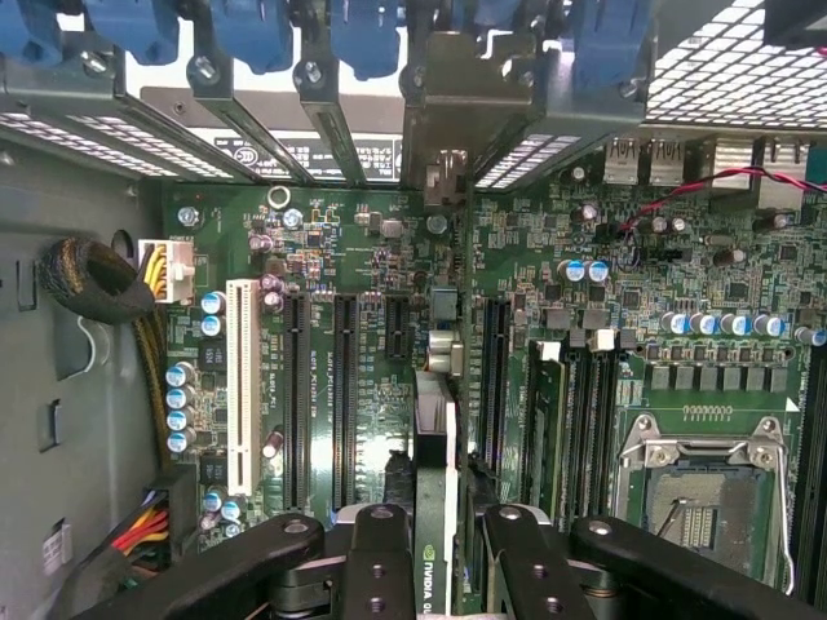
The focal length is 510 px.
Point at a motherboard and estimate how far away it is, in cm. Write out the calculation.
Pixel: (624, 368)
Edges: (168, 400), (806, 390)
Span in pixels = √((806 − 168)² + (400 − 390)²) = 638 px
True span ≈ 27.2 cm
Depth = focal length × true span / span in pixels = 510 × 27.2 / 638 = 21.7 cm
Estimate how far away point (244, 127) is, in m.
0.120
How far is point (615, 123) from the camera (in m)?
0.103
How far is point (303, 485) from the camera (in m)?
0.214
